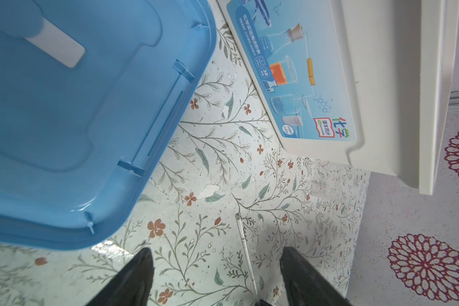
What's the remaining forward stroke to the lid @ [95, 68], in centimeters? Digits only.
9.4
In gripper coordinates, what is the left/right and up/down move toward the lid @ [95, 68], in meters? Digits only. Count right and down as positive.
(-0.096, -0.083)
